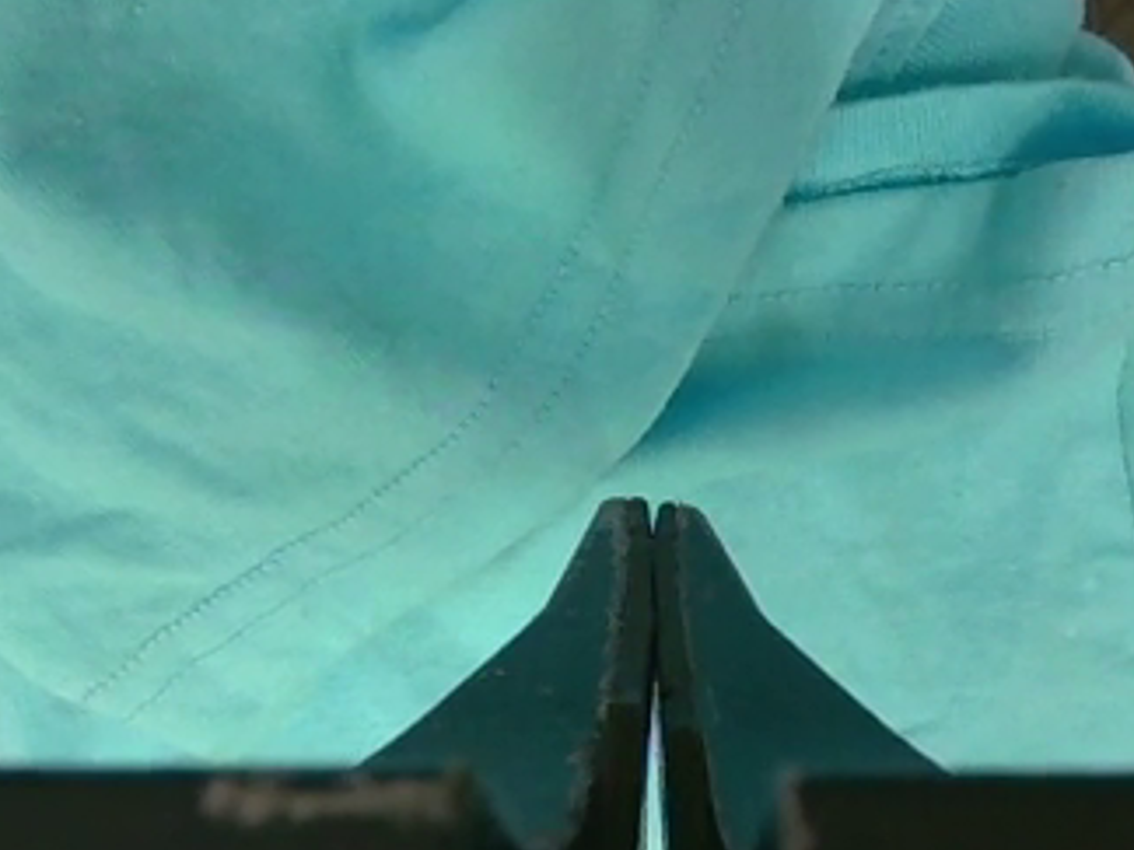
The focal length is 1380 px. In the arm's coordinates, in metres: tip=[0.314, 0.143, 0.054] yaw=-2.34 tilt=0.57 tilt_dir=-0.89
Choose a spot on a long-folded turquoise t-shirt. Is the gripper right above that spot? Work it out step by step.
Long-folded turquoise t-shirt: at (330, 47)
Spot straight below the gripper: (639, 455)
Error right in the picture ≈ -0.035 m
Error up in the picture ≈ 0.051 m
Picture right, in the arm's axes = (cos(yaw), sin(yaw)) = (cos(-2.34), sin(-2.34)) = (-0.696, -0.718)
Picture up, in the arm's axes = (-sin(yaw), cos(yaw)) = (0.718, -0.696)
Move = error right × picture right + error up × picture up = -0.035 × (-0.696, -0.718) + 0.051 × (0.718, -0.696) = (0.061, -0.010) m
Goal = tip + move = (0.314, 0.143) + (0.061, -0.010) = (0.375, 0.133) m
Distance to move = √(0.061² + (-0.010)²) = 0.062 m
Lined up (within 0.02 m)? 0.062 ≥ 0.02, so no
